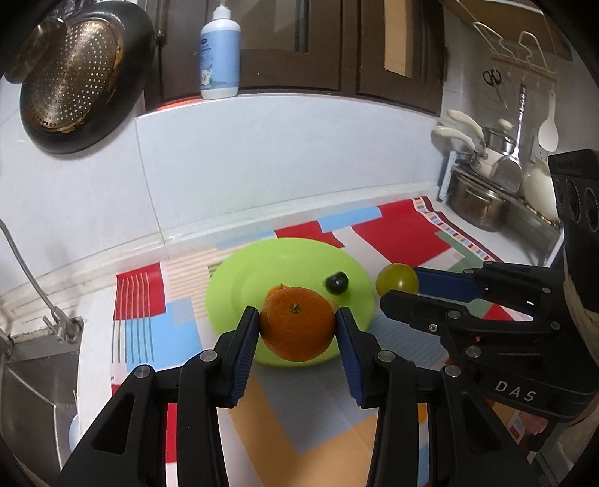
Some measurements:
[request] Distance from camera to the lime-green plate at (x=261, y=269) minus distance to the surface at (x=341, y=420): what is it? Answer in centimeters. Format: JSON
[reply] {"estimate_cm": 15.9}
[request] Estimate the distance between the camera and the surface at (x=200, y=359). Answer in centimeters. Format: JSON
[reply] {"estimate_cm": 7.5}
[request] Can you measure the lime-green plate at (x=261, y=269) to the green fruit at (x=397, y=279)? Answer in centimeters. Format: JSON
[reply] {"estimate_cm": 22.8}
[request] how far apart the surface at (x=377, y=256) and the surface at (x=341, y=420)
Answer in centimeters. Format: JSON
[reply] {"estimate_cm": 27.2}
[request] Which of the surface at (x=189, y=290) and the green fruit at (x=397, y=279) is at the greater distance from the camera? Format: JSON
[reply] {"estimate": "surface at (x=189, y=290)"}
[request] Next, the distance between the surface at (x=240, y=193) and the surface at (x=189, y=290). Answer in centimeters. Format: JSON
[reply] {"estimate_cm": 17.0}
